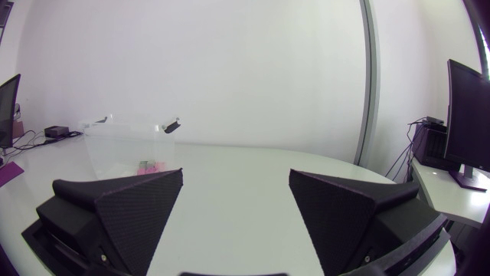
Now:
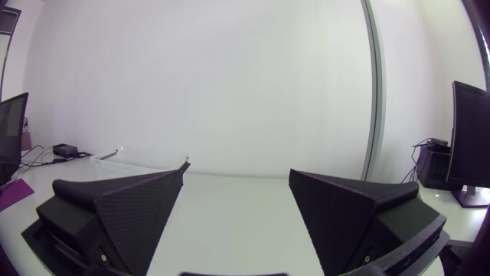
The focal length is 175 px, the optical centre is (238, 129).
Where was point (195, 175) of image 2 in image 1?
[189, 146]
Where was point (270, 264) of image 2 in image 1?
[266, 229]
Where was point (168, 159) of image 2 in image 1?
[157, 121]
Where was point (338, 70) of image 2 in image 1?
[332, 42]
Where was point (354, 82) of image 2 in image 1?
[348, 56]
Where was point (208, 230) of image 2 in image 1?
[198, 194]
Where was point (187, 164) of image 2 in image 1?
[177, 125]
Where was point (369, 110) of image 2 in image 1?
[363, 85]
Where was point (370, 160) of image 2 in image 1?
[365, 131]
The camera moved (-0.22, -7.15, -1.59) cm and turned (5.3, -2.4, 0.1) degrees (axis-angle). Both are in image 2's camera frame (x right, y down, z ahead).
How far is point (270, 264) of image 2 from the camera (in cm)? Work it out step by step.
Same point in image 1: (266, 229)
Lens distortion: too large to triangulate
Depth by eye ≈ 29.3 cm
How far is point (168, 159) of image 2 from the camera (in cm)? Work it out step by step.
Same point in image 1: (157, 121)
Lens distortion: too large to triangulate
Depth by eye ≈ 54.1 cm
